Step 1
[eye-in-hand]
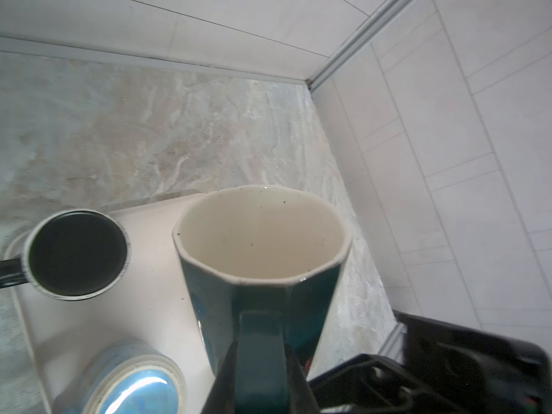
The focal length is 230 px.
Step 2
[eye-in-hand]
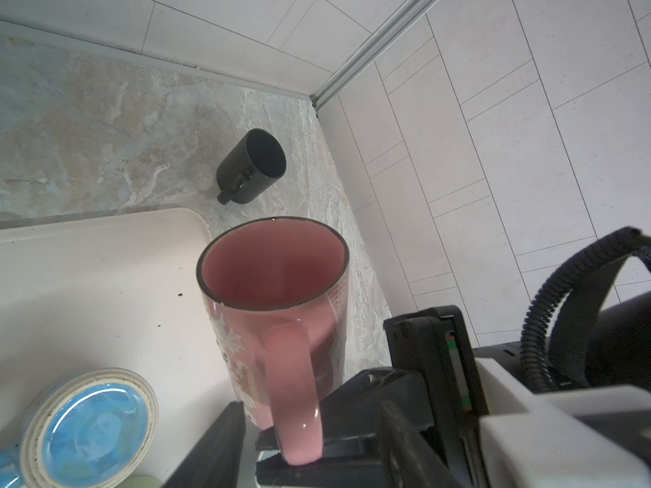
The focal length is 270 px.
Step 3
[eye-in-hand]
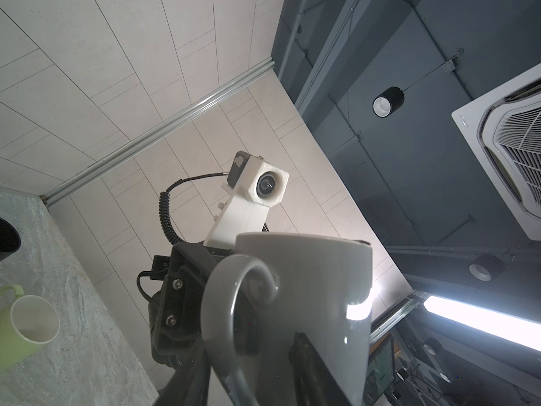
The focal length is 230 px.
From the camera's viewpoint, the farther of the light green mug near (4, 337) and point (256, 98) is point (256, 98).
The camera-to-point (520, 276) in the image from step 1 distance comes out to 558mm.
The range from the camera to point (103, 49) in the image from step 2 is 402mm.
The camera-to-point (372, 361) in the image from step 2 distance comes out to 640mm.
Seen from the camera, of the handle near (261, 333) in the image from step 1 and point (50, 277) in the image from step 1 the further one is point (50, 277) in the image from step 1.
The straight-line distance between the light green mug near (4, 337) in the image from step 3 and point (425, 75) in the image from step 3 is 2941mm.
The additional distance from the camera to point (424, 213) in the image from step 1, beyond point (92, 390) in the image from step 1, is 488mm.
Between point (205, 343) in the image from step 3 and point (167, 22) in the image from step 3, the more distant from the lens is point (167, 22) in the image from step 3.
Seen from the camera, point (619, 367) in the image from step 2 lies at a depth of 119mm.
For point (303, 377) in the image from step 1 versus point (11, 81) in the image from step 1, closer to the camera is point (303, 377) in the image from step 1.
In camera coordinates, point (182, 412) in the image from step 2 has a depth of 329mm.
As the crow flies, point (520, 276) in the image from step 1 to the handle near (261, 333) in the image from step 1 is 739mm.
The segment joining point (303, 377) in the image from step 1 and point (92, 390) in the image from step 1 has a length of 209mm.
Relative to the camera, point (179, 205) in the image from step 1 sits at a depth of 361mm.
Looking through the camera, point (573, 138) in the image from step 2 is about 550mm away.
